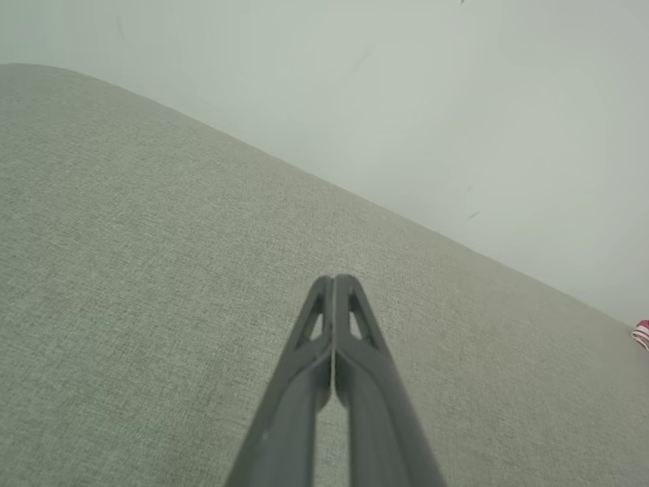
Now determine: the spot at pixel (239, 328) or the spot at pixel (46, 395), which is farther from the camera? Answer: The spot at pixel (239, 328)
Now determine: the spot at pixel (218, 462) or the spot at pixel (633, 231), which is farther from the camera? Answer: The spot at pixel (633, 231)
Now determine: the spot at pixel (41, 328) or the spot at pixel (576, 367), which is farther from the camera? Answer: The spot at pixel (576, 367)
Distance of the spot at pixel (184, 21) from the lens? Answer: 567 millimetres
